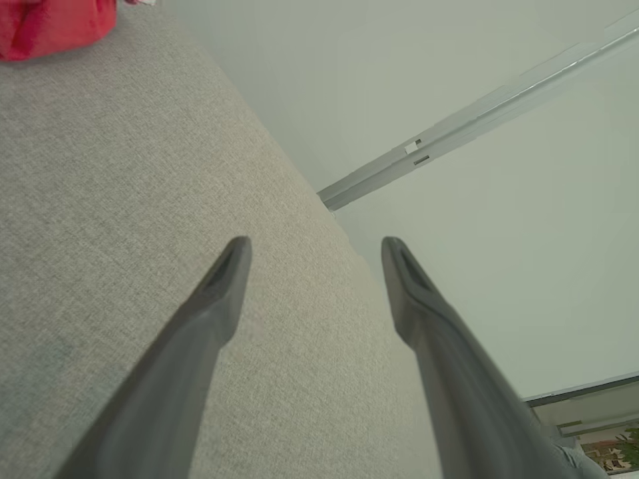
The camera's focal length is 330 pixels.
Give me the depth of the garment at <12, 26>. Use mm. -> approximately 137 mm
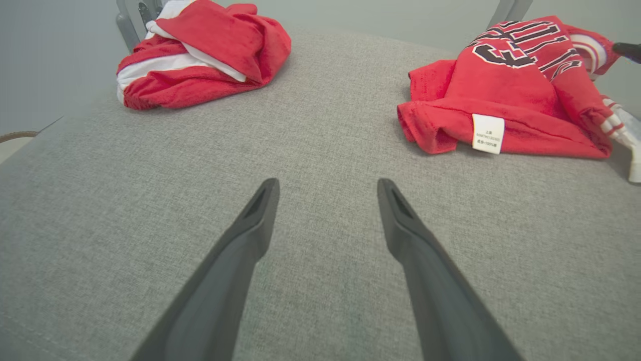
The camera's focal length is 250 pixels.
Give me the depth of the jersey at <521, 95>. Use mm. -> approximately 243 mm
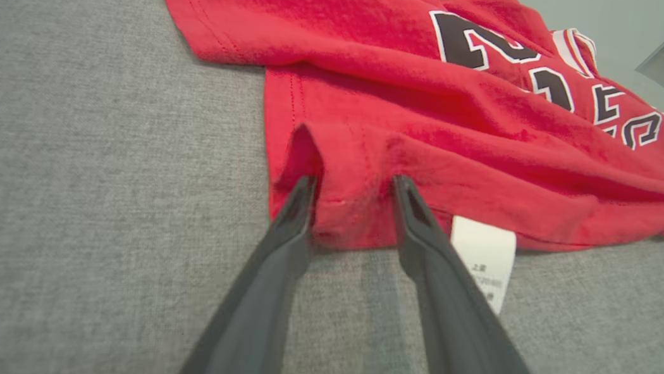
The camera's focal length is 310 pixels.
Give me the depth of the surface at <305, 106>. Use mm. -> approximately 140 mm
